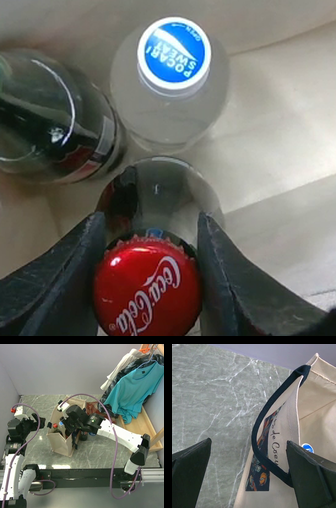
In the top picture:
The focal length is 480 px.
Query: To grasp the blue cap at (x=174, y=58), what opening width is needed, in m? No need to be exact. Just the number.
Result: 0.03
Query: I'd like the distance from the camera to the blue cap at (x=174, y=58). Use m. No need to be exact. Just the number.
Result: 0.19
